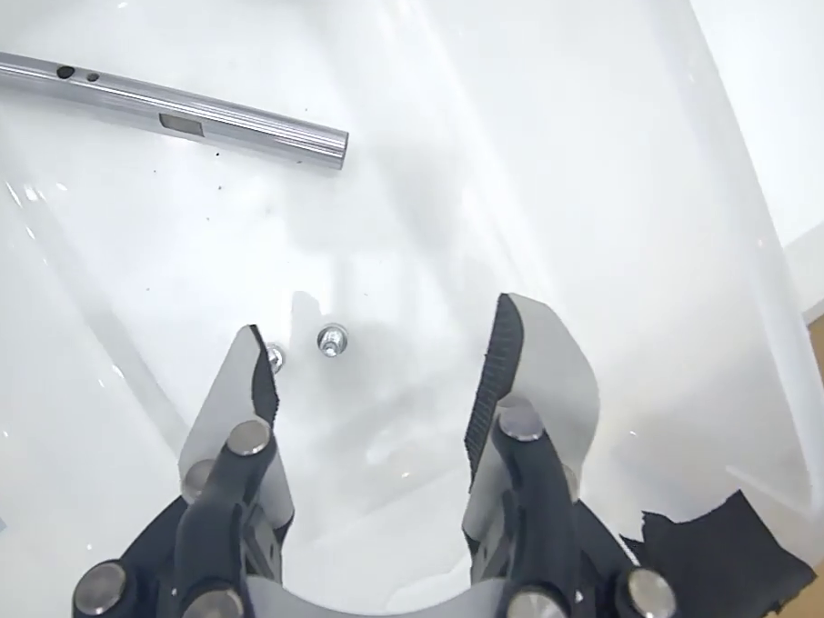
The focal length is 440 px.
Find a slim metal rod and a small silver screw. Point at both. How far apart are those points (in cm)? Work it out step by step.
Slim metal rod: at (143, 106), depth ≈ 16.1 cm
Small silver screw: at (329, 343), depth ≈ 18.2 cm
Difference across the image ≈ 11.3 cm
Depth difference = 18.2 - 16.1 = 2.1 cm
Straight-line distance = √(difference across the image² + depth difference²) = √(11.3² + 2.1²) = 11.5 cm
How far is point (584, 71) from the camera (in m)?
0.177
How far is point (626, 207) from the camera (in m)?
0.185
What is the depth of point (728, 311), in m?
0.194
